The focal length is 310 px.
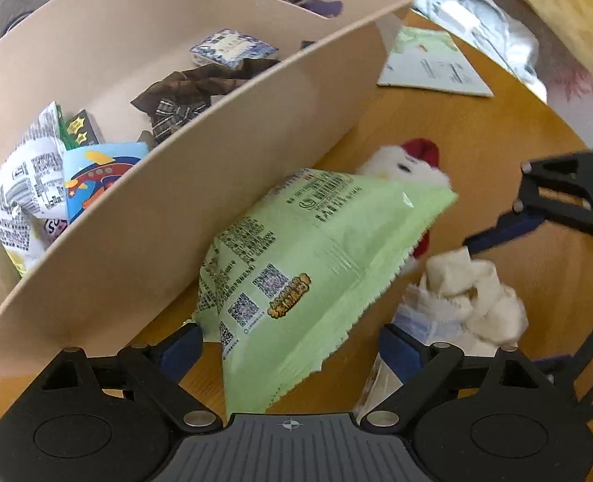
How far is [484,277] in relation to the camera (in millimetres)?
146

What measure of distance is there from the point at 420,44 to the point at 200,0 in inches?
9.04

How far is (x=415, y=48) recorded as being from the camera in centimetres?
27.1

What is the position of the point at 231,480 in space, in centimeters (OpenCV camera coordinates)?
(-1.1, 4.2, 4.3)

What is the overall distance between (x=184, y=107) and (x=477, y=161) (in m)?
0.226

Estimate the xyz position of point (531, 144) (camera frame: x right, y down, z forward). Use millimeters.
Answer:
(240, -103, 242)

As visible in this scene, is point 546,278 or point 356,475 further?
point 546,278

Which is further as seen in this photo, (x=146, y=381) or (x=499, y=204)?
(x=499, y=204)

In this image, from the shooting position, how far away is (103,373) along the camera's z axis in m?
0.074

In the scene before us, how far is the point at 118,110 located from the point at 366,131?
20.0 cm

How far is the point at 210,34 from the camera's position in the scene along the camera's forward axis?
0.737 feet

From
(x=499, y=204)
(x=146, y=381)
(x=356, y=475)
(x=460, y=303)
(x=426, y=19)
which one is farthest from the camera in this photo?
(x=426, y=19)

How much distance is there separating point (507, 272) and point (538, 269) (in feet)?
0.123

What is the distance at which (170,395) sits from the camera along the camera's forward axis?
0.067 meters

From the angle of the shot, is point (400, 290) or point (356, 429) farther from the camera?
point (400, 290)

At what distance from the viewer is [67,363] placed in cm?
7.0

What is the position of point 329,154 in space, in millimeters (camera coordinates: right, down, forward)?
(23, -61, 216)

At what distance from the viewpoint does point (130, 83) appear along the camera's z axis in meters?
0.211

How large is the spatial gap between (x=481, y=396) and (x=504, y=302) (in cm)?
10.1

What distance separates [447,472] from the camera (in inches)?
1.65

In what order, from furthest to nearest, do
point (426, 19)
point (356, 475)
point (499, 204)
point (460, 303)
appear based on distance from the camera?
point (426, 19) → point (499, 204) → point (460, 303) → point (356, 475)

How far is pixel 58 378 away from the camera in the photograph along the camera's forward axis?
0.066 m

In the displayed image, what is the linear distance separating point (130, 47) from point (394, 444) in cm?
28.8
